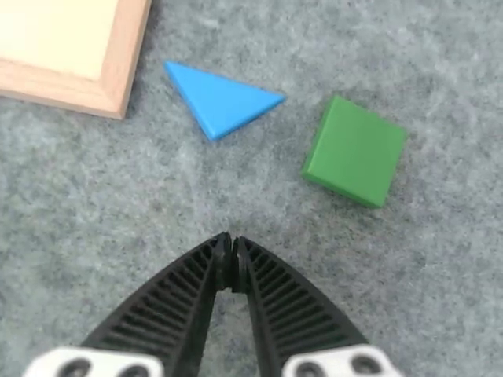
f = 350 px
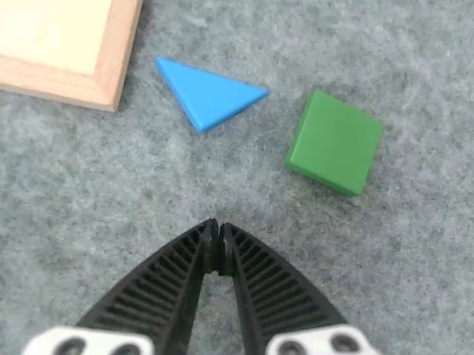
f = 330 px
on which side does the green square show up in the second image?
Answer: right
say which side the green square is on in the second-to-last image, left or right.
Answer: right
